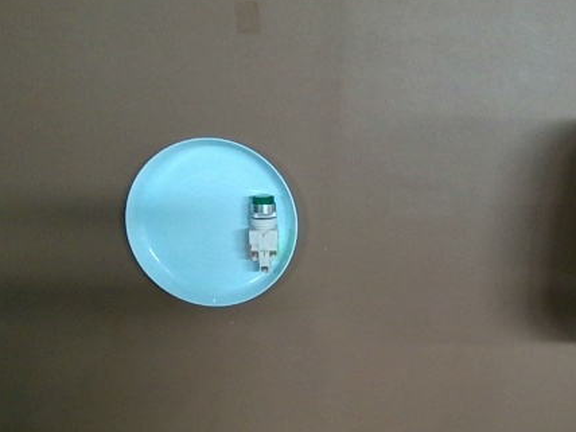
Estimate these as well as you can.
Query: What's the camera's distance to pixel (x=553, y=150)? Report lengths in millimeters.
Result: About 549mm.
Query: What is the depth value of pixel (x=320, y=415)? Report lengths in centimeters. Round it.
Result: That's 62cm.
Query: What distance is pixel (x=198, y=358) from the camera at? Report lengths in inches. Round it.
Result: 24in, roughly.
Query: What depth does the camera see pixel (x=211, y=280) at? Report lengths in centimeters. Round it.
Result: I'd say 60cm.
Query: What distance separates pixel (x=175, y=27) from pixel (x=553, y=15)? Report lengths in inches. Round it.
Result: 15in or so.
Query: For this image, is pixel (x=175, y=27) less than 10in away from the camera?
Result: no
